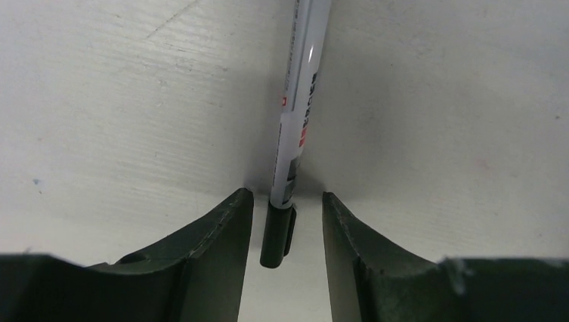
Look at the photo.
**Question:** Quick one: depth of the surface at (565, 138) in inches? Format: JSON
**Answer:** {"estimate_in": 5.1}

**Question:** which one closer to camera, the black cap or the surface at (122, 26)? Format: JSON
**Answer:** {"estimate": "surface at (122, 26)"}

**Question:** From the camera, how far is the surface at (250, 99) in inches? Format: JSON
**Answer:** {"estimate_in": 5.0}

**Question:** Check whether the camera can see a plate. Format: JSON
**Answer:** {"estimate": false}

